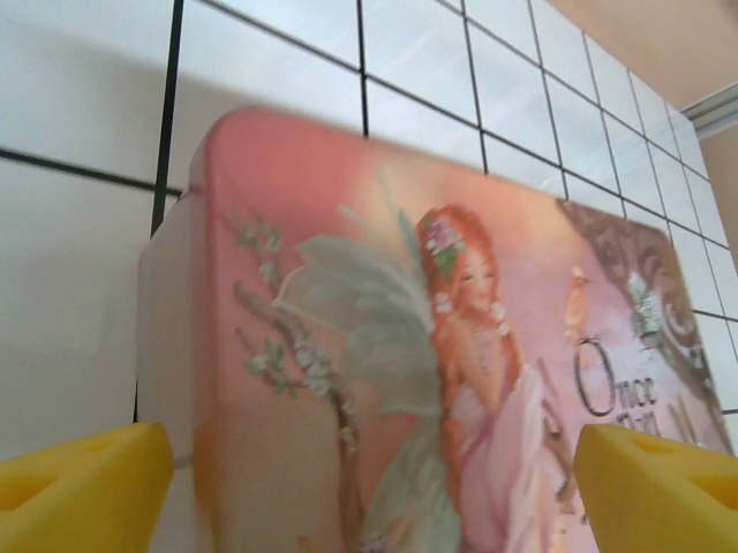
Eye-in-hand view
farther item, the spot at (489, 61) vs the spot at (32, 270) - The spot at (489, 61)
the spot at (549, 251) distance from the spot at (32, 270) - 17.1 centimetres
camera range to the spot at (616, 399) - 16.5 centimetres
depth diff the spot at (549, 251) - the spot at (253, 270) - 7.0 centimetres
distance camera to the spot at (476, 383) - 12.1 centimetres
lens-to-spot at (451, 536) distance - 10.3 centimetres
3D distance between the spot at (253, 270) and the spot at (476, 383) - 6.7 centimetres
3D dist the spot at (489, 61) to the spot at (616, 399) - 27.9 centimetres
